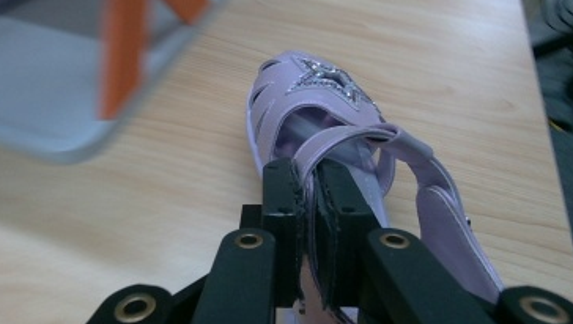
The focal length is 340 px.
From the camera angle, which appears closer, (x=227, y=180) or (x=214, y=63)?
(x=227, y=180)

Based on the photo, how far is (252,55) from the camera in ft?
0.857

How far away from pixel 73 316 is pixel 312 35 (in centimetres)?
24.8

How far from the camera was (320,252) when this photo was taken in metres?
0.084

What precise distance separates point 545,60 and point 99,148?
1.720 m

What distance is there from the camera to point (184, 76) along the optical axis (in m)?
0.242

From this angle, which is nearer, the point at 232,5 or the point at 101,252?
the point at 101,252

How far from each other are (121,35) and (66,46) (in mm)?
87

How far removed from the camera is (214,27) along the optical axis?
28.1cm

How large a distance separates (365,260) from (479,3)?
35.6 cm

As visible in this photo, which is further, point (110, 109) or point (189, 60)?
point (189, 60)

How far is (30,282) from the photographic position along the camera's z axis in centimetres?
15.2

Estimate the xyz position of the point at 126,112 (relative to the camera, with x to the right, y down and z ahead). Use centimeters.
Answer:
(-10.4, -3.2, 21.8)

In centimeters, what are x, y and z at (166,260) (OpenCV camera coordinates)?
(-5.8, 4.7, 16.2)

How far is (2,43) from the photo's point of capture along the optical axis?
0.791 ft

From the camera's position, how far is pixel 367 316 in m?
0.072

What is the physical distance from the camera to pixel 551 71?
137.6 cm

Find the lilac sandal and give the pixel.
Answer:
(318, 103)
